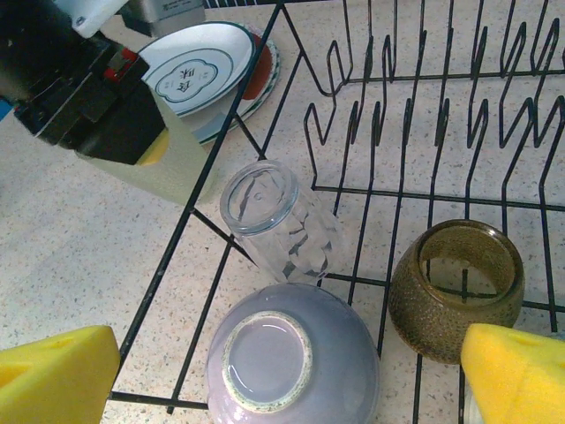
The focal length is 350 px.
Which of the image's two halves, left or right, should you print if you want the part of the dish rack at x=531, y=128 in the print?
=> right
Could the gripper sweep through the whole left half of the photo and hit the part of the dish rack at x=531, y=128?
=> no
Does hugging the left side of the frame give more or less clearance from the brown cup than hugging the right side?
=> more
